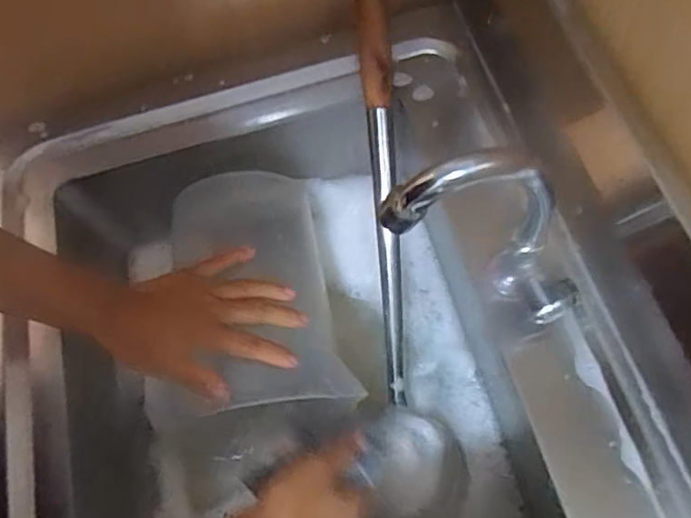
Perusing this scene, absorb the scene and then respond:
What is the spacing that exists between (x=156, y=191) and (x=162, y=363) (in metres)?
0.180

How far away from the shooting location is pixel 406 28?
57.7 centimetres

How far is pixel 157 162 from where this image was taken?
1.833ft

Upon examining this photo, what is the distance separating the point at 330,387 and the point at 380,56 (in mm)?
277

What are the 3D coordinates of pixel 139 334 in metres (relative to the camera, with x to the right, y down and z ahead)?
(-0.154, 0.055, 0.486)

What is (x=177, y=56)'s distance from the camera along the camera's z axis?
551 mm

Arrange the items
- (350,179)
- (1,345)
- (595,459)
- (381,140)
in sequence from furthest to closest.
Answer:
(350,179)
(381,140)
(1,345)
(595,459)

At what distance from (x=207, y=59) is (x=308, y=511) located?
1.261ft

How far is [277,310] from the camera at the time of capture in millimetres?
527

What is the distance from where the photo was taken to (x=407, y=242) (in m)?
0.632

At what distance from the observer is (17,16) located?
496 millimetres

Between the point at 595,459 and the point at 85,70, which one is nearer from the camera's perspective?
the point at 595,459

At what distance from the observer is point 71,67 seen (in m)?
0.536

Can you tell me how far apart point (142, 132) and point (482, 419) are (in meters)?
0.402

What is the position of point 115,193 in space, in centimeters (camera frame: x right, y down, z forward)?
(-20.9, -6.1, 57.8)

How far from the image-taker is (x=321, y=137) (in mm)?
587

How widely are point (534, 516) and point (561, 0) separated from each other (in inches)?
16.68

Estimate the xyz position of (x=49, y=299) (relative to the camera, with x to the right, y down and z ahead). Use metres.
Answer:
(-0.209, 0.027, 0.461)

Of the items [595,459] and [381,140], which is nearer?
[595,459]

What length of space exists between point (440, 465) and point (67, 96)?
1.535ft

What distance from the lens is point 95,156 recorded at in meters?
0.544

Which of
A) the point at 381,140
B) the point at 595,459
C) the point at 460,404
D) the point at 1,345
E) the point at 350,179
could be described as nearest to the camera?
the point at 595,459

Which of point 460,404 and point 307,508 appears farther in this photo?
point 460,404
